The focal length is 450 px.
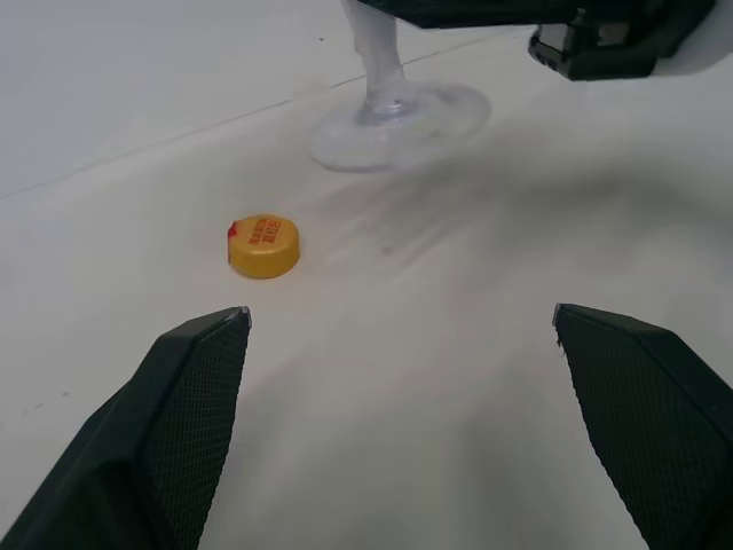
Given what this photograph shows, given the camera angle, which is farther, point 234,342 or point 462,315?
point 462,315

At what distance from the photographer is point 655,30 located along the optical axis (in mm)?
137

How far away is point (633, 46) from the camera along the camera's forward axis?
14.0cm

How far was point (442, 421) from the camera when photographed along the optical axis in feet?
0.462

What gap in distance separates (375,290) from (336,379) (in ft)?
0.153

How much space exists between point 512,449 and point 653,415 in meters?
0.065

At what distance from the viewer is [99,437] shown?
0.059m

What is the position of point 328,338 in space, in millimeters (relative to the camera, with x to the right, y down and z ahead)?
(-14, 22, 168)

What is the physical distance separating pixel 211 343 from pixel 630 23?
0.496 ft

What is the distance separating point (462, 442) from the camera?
13.5 cm

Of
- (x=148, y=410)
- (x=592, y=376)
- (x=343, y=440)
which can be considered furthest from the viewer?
(x=343, y=440)

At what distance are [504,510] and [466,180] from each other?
0.172 meters

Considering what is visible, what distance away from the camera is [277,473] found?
0.406 feet

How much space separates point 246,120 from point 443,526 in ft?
0.840

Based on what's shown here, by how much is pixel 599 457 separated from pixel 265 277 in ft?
0.459

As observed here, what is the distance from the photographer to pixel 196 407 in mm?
72

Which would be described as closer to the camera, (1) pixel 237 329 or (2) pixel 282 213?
(1) pixel 237 329

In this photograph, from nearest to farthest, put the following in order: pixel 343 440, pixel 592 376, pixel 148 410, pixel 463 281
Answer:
pixel 148 410 < pixel 592 376 < pixel 343 440 < pixel 463 281

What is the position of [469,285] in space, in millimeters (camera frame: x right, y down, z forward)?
(43, 3, 189)

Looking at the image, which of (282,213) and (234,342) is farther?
(282,213)

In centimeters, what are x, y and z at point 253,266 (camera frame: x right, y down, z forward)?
(-4.6, -0.5, 18.6)

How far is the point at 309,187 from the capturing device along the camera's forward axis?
9.30 inches

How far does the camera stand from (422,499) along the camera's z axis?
0.406 ft
